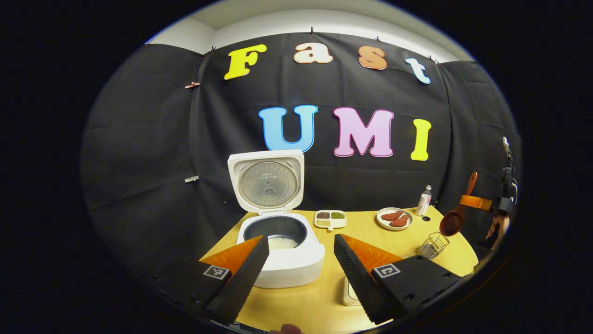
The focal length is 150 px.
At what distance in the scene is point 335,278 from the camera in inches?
13.06

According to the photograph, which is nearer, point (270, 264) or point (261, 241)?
point (261, 241)

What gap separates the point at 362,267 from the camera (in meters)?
0.073

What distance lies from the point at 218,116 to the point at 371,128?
3.006 feet

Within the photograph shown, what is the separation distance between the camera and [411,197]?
30.28 inches

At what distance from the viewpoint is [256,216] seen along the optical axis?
19.88 inches

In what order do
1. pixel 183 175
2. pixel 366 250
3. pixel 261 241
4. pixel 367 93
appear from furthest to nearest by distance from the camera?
pixel 183 175
pixel 367 93
pixel 261 241
pixel 366 250

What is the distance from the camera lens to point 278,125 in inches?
30.71

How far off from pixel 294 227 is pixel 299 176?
208mm

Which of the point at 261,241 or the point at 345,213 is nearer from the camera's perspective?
the point at 261,241

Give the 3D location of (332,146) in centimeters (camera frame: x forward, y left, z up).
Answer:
(77.8, -19.4, 14.2)

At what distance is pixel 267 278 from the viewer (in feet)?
0.806

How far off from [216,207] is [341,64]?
1.352 m

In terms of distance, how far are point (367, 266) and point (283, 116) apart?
811 mm

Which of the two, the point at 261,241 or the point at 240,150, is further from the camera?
the point at 240,150

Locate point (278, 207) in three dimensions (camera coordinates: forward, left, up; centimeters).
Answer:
(53.2, 6.9, -16.1)

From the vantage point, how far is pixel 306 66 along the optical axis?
662mm

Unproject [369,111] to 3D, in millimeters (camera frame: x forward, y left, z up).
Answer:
(695, -398, 367)

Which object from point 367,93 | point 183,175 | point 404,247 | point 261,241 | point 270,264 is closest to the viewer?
point 261,241

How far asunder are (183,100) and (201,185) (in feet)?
2.258

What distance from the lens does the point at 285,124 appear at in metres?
0.775

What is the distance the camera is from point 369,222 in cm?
63.4

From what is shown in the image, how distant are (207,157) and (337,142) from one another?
827 millimetres
